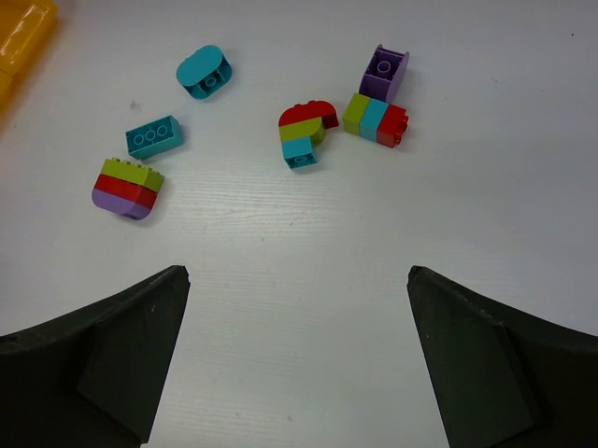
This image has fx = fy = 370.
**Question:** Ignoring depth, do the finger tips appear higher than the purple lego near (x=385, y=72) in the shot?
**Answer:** No.

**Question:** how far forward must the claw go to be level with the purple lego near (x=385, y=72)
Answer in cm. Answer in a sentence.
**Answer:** I'd say 27.9 cm.

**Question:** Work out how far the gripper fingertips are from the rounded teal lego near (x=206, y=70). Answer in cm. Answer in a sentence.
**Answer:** I estimate 36.0 cm.

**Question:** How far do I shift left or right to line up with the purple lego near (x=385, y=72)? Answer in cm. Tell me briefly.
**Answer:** Something like 8.9 cm to the right.

